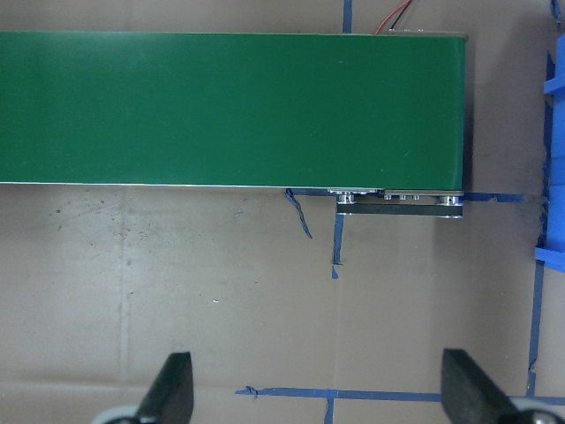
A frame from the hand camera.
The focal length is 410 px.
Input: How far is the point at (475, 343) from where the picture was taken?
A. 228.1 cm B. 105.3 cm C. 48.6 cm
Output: C
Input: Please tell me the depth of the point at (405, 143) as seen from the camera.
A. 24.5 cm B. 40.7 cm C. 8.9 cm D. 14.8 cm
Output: B
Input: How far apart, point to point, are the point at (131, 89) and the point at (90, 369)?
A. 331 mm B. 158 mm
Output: A
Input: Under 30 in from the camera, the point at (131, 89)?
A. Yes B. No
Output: A
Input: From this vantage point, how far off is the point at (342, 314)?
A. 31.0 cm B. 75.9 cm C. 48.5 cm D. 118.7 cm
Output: C
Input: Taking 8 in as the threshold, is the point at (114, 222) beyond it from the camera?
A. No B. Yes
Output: B
